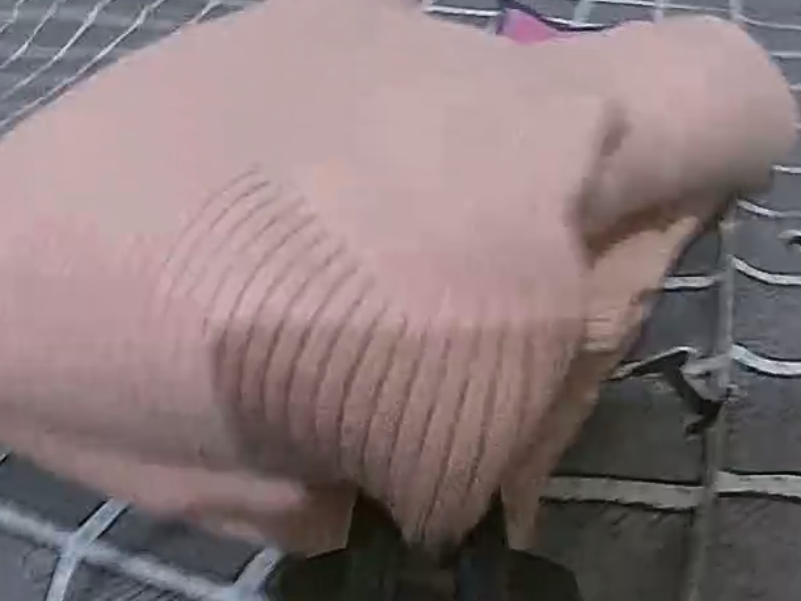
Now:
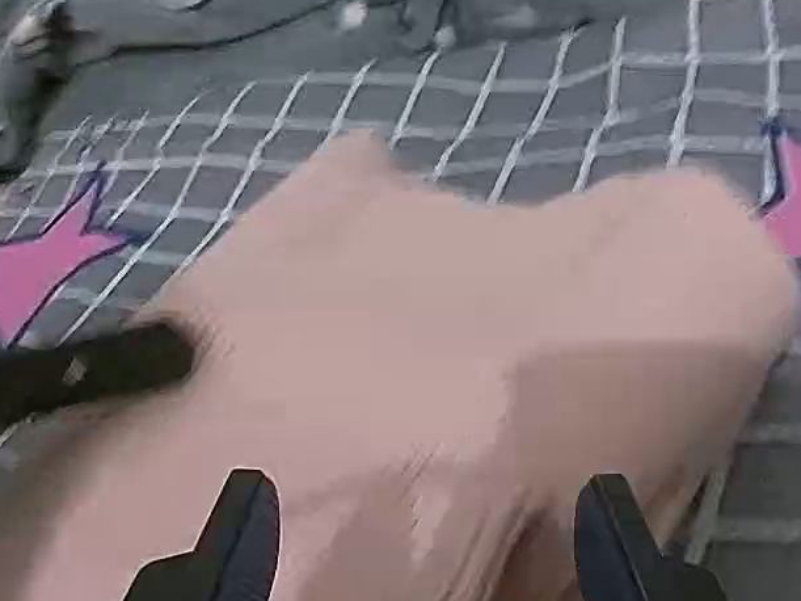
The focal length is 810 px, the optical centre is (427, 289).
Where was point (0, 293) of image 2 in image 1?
out of view
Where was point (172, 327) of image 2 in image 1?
moved
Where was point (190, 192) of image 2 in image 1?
[37, 36]
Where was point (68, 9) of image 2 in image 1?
out of view
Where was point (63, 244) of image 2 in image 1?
out of view
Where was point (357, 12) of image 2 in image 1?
out of view
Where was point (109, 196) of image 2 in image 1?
out of view
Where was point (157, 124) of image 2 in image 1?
out of view
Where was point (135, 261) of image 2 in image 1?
out of view
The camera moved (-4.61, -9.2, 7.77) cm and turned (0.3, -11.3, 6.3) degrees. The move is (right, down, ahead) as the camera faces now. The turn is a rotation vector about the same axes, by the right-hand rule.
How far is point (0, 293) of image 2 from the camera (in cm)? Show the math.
Same point in image 1: out of view, so can't triangulate
Depth by eye ≈ 47.7 cm
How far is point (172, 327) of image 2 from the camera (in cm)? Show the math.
Same point in image 1: it moved, so can't triangulate
Depth by eye ≈ 22.4 cm
